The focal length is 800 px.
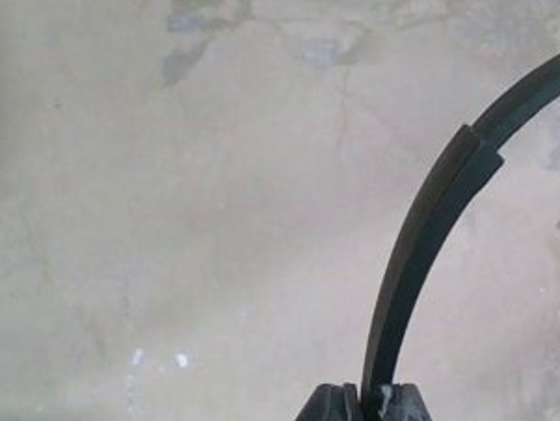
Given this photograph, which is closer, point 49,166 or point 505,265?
point 49,166

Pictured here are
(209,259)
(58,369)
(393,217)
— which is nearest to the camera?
(58,369)

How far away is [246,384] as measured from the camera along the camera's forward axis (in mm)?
418

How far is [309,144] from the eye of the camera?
451 mm

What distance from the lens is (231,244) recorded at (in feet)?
1.406

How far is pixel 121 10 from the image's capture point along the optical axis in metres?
0.432

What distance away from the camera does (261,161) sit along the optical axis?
44.1cm

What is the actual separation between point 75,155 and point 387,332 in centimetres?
31.2

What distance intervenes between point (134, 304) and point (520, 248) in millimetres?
233

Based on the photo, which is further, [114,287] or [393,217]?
[393,217]

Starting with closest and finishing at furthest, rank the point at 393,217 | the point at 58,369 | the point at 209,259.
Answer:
the point at 58,369 < the point at 209,259 < the point at 393,217

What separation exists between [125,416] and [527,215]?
0.868 ft

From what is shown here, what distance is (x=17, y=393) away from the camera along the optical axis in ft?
1.269

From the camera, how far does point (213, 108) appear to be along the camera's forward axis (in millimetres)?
437

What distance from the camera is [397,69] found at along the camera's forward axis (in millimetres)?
476

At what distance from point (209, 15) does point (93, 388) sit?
7.92 inches

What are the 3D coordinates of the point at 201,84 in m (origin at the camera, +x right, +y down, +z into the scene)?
(-0.039, -0.065, 0.438)

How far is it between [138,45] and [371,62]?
0.427 ft

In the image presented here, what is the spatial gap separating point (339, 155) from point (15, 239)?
6.76 inches

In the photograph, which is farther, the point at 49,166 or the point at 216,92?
the point at 216,92

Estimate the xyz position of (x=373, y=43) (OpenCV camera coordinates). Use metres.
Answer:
(0.056, -0.097, 0.474)

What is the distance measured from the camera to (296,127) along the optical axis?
45.1 centimetres

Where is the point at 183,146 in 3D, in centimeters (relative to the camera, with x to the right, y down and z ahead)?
(-4.8, -3.2, 43.0)
